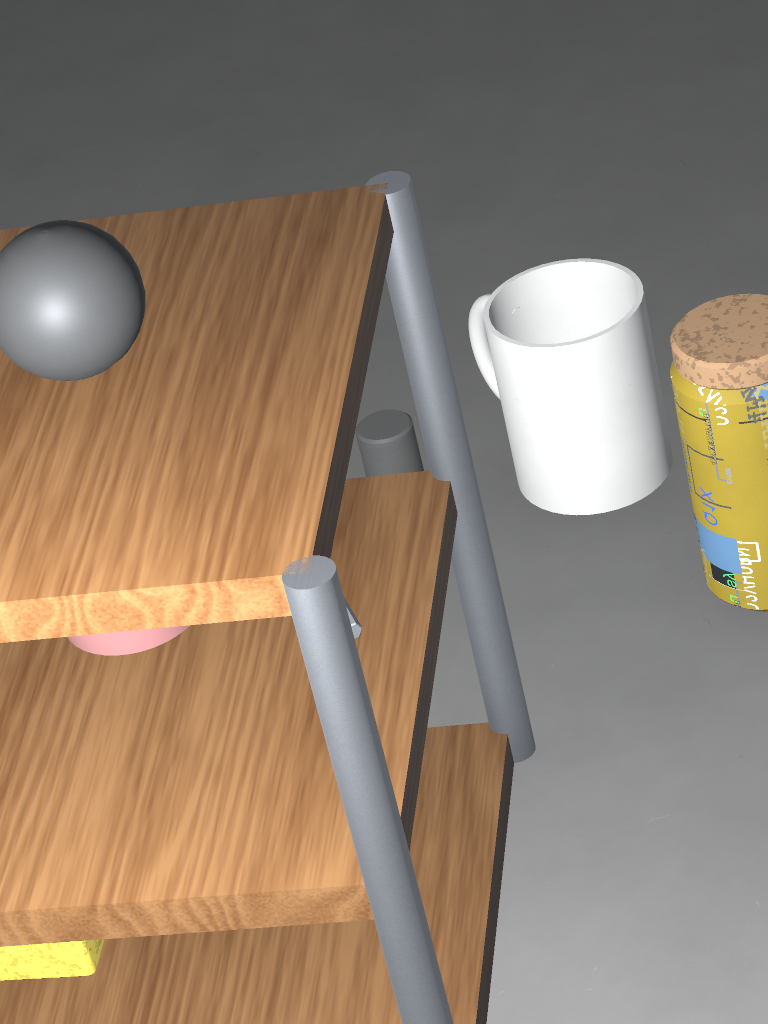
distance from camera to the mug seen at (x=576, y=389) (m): 1.53
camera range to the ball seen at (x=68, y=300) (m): 1.14
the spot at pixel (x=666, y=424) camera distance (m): 1.59
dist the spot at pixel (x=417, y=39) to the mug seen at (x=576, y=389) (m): 0.59
